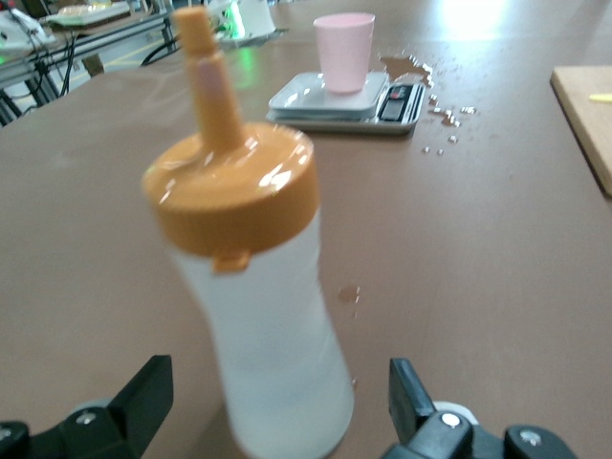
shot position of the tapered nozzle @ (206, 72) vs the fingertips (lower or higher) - Higher.
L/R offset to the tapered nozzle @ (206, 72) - 1.2 centimetres to the left.
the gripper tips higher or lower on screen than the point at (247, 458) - Higher.
